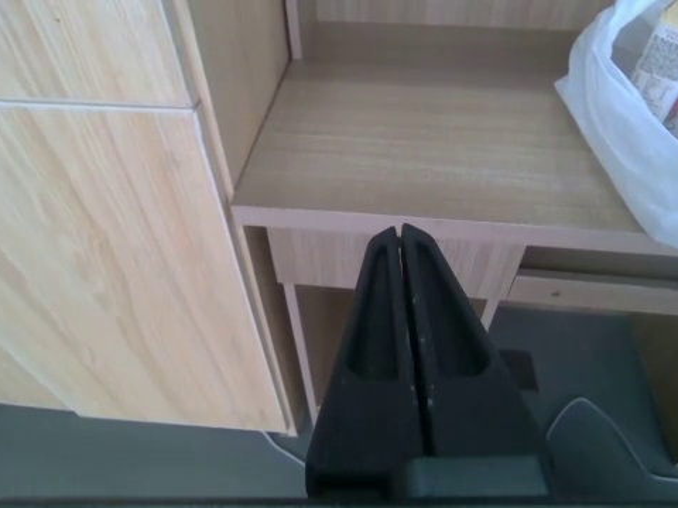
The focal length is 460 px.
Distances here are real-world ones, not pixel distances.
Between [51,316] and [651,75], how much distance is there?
0.795m

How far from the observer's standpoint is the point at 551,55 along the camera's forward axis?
65.5 cm

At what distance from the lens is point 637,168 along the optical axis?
16.28 inches

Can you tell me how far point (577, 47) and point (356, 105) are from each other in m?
0.257

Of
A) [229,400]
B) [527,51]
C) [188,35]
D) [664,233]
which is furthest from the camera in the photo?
[229,400]

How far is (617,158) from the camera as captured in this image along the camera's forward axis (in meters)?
0.434

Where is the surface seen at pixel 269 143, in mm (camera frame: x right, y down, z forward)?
(-76, -124, 529)

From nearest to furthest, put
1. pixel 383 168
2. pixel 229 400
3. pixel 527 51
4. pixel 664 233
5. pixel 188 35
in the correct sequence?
pixel 188 35, pixel 664 233, pixel 383 168, pixel 527 51, pixel 229 400

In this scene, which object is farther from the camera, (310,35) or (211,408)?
(211,408)

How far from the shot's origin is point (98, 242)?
0.513m

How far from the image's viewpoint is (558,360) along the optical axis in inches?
41.11

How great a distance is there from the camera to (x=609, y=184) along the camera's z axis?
48.0 cm

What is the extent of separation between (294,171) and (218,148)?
0.304 ft

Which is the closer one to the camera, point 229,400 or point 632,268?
point 632,268

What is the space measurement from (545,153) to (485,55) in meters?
0.222

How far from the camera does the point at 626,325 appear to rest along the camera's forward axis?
3.582 feet

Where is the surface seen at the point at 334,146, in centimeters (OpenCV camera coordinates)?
(-0.3, -12.1, 52.4)

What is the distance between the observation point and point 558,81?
0.576 metres

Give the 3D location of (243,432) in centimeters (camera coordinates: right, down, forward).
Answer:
(-18.7, 35.8, 93.3)

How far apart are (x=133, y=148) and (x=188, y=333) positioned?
301mm

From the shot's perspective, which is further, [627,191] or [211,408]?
[211,408]

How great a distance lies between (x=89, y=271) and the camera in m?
0.554

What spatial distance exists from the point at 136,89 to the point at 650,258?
0.541m
